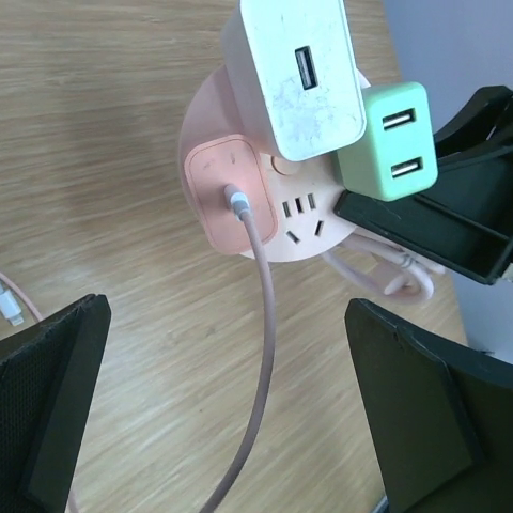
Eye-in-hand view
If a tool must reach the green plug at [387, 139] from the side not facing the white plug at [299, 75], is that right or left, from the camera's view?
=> right
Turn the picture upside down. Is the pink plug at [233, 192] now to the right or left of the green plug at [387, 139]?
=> right
